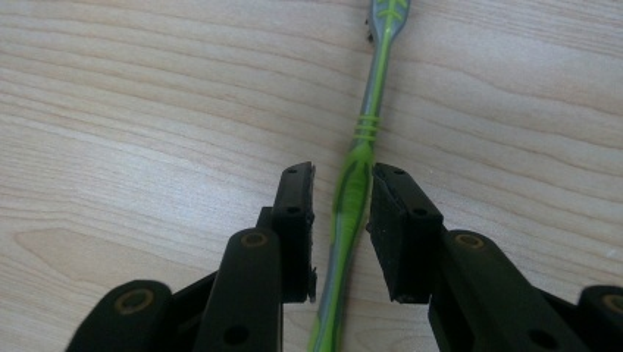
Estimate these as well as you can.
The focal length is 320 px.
Prompt: does the camera sit more than 0.1 m from the spot at [24, 258]
Write 1 for yes and 0 for no.
Response: 1

Prompt: Is the spot at [544, 62] nearer to the camera than the spot at [150, 211], or the other way round?
Response: Checking the spot at [150, 211] against the spot at [544, 62], the one with less depth is the spot at [544, 62].

Prompt: Between the spot at [353, 231] and the spot at [404, 238], which is nearer the lens?
Response: Of the spot at [404, 238] and the spot at [353, 231], the camera is closer to the spot at [404, 238].

Prompt: How far would I have to move to get from the spot at [404, 238] to the spot at [113, 59] in a straight line in meters?
Response: From the spot at [404, 238] to the spot at [113, 59] it is 0.134 m.

Prompt: The spot at [24, 258] to the spot at [297, 134], how far in meters?
Response: The spot at [24, 258] and the spot at [297, 134] are 0.141 m apart.

Prompt: How far is the spot at [353, 231] to the spot at [150, 211] in meters?
Response: As the crow flies, the spot at [353, 231] to the spot at [150, 211] is 0.088 m.

Prompt: Depth reading at the spot at [297, 134] in meters?
Response: Looking through the camera, the spot at [297, 134] is about 0.129 m away.

Prompt: What's the camera's distance to the spot at [113, 59] in meters?
Response: The camera sees the spot at [113, 59] at a depth of 0.132 m.

